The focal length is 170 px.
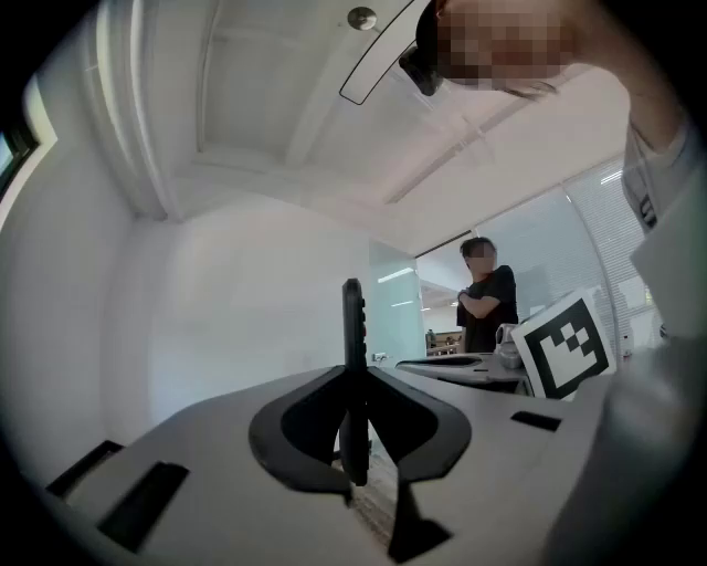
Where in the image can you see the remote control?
(352, 320)

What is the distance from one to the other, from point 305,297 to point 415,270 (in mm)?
1517

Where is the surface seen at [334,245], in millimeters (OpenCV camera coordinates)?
(-209, -396, 1739)

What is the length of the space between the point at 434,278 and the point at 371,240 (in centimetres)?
160.0

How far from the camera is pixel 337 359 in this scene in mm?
1417

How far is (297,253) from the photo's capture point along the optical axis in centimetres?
151.0

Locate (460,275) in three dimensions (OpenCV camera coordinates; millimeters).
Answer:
(2348, -163, 3327)

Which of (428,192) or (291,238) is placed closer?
(291,238)

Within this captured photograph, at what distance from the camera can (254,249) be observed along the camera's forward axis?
1315mm

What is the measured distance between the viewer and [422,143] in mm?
1752

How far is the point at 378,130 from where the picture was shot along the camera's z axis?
1637 mm

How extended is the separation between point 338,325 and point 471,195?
7.628 feet

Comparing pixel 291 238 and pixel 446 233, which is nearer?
pixel 291 238

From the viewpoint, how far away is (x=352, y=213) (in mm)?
2274

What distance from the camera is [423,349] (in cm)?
186.9

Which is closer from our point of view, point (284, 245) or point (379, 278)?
point (284, 245)

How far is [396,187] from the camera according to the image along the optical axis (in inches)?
94.76

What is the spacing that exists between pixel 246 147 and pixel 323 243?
5.870 ft
